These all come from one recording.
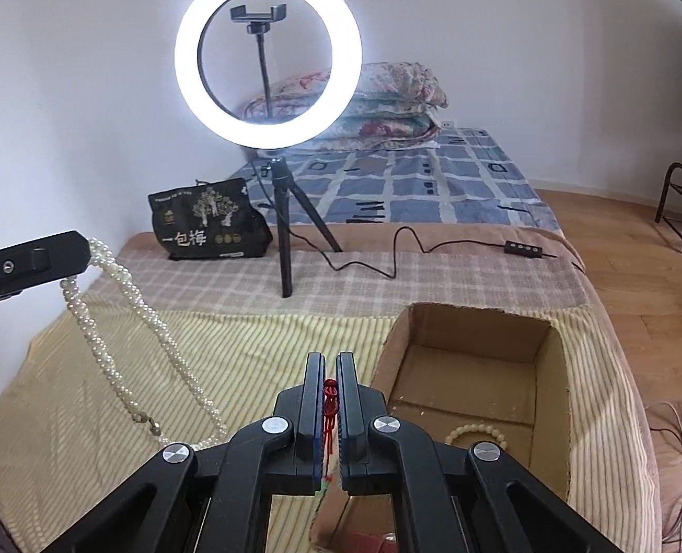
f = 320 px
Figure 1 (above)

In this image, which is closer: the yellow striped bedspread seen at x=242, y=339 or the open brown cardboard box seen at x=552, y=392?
The open brown cardboard box.
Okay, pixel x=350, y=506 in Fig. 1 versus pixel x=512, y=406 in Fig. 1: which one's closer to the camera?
Pixel x=350, y=506 in Fig. 1.
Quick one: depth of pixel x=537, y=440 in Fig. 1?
228 millimeters.
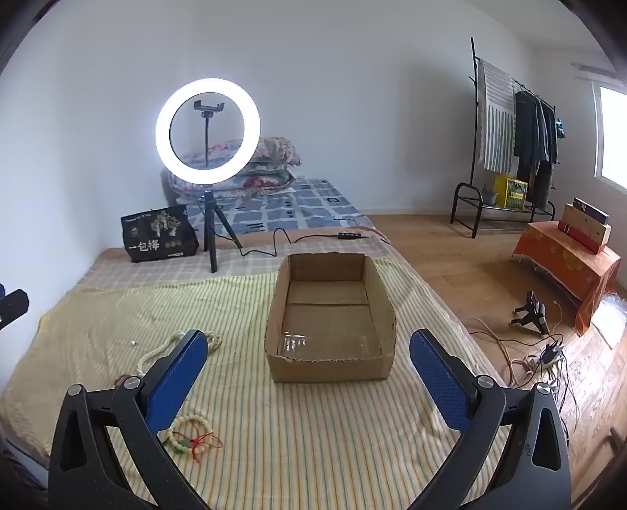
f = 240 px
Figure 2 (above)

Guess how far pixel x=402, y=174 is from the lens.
1776 millimeters.
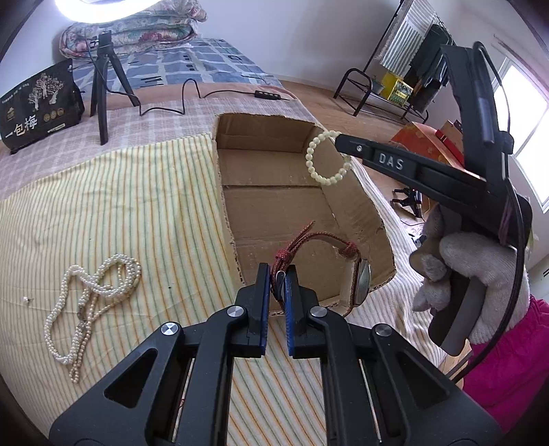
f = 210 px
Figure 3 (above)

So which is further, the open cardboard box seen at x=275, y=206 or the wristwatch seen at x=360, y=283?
The open cardboard box.
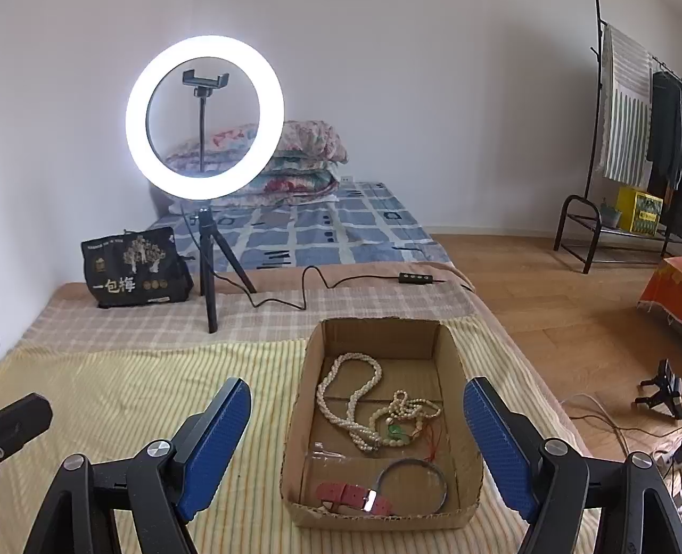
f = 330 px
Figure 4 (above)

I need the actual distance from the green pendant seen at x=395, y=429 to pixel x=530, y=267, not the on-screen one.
1470 millimeters.
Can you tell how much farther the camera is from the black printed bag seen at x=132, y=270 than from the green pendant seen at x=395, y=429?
222 millimeters.
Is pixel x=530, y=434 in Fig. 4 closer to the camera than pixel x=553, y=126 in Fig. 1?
Yes.
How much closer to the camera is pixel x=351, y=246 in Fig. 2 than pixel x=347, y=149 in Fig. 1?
457 millimeters.
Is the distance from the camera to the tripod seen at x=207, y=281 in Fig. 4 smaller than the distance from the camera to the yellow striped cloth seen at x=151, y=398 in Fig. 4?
No.
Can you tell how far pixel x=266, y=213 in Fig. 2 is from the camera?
1007 millimeters.
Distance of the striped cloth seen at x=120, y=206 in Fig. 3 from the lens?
203 millimeters.
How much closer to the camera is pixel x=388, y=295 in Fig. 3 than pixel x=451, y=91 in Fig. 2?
1169 millimeters.
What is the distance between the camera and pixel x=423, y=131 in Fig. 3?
1184 millimeters.
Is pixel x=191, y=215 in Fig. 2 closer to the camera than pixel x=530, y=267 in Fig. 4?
Yes.
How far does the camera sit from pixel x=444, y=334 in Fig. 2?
352 millimeters.
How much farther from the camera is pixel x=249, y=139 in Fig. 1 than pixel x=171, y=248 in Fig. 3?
202 millimeters.
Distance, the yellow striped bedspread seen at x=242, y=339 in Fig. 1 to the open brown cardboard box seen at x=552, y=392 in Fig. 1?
363 millimeters.
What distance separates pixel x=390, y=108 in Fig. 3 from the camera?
2123 millimeters.
